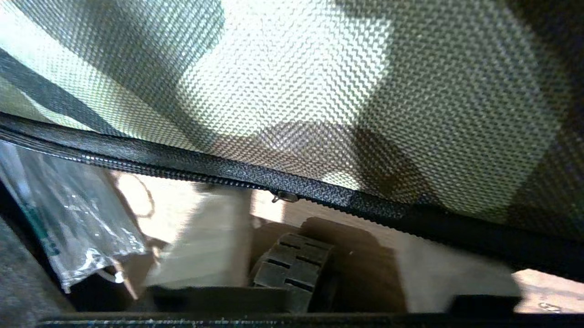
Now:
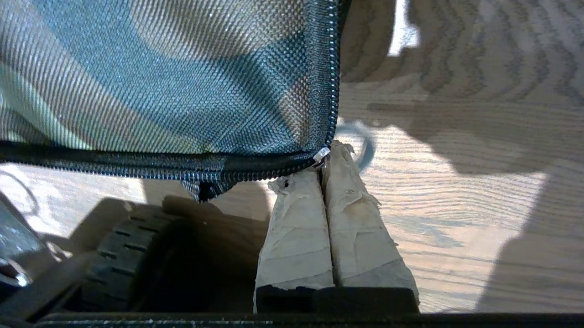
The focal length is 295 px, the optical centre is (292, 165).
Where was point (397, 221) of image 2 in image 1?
out of view
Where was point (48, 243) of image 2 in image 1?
[154, 247]
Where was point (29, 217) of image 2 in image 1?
[142, 220]
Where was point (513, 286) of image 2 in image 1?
out of view
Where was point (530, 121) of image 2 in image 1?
out of view
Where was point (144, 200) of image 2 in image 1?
[279, 218]
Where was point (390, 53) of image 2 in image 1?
out of view
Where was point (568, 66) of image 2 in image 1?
out of view
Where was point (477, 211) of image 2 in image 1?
out of view
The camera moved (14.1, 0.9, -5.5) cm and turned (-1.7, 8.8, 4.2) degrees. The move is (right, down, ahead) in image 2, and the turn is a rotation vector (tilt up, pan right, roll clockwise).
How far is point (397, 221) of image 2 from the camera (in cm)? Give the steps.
In image 1: out of view, so can't triangulate
Estimated depth ≈ 32.9 cm
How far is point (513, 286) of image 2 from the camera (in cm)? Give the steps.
In image 1: out of view, so can't triangulate
Estimated depth ≈ 34.7 cm
